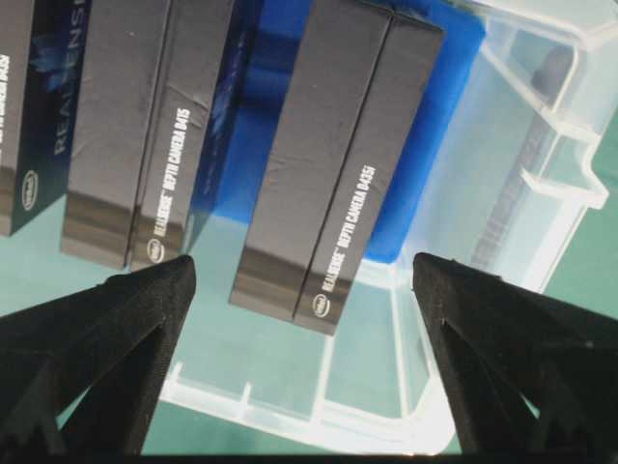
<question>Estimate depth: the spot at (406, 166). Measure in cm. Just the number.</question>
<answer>34.9</answer>
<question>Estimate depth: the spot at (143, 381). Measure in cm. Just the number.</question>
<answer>12.5</answer>
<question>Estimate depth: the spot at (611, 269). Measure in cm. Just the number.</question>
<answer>38.9</answer>
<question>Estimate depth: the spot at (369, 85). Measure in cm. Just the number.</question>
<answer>24.6</answer>
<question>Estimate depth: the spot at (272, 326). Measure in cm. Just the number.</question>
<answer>30.3</answer>
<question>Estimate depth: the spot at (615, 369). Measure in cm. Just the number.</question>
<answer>8.2</answer>
